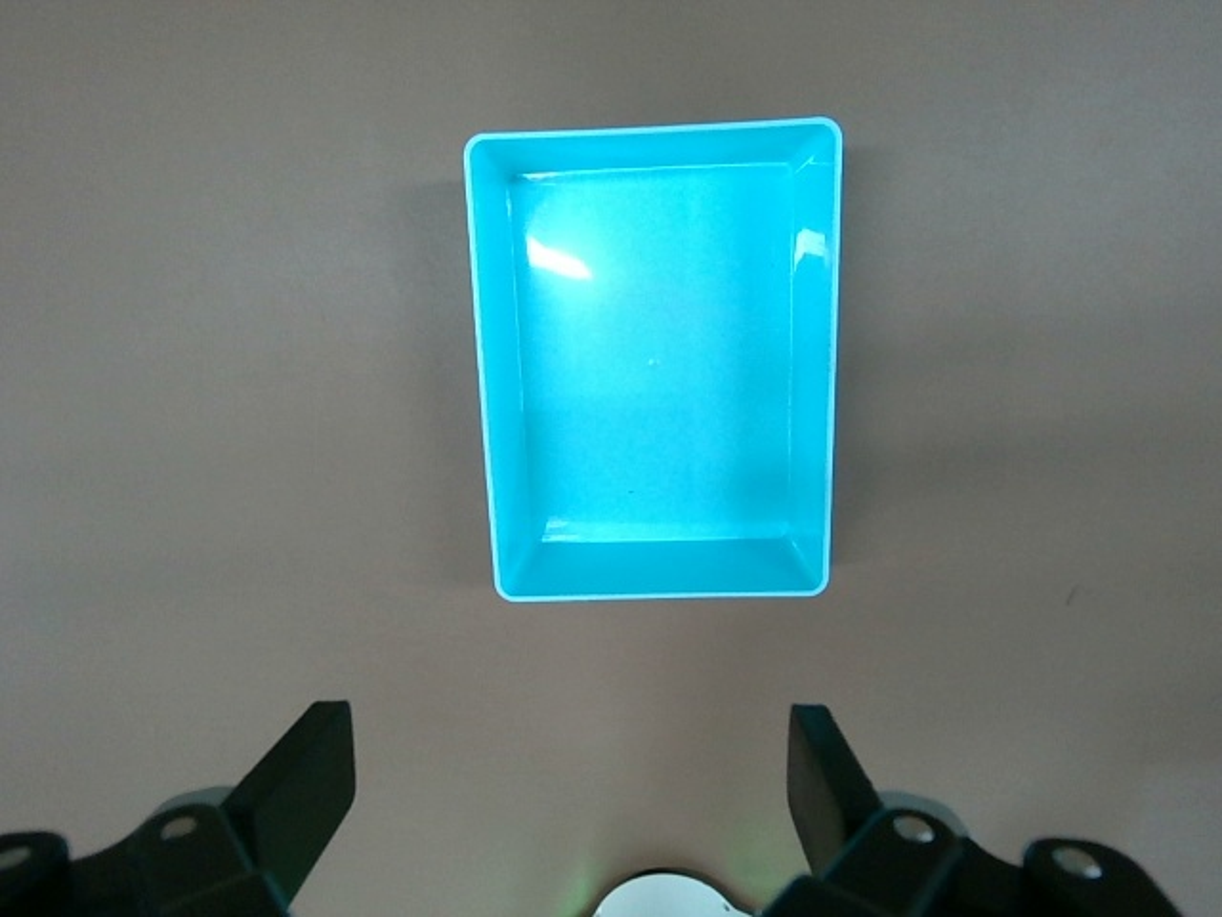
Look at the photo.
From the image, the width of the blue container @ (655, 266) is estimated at 24.5 centimeters.
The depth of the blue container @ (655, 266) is 58.3 centimeters.
